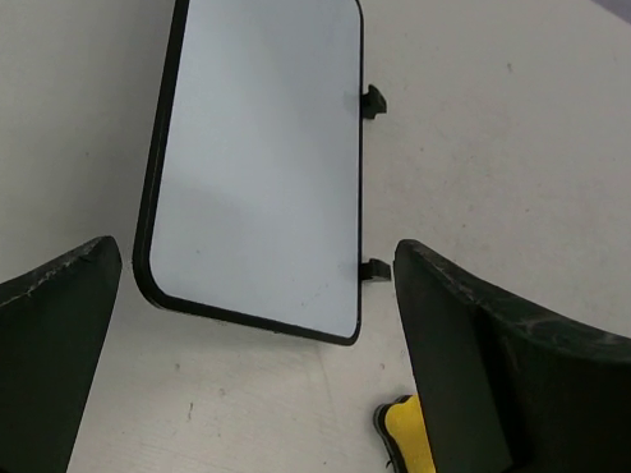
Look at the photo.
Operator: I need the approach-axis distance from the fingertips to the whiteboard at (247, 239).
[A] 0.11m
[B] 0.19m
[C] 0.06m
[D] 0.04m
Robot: [C] 0.06m
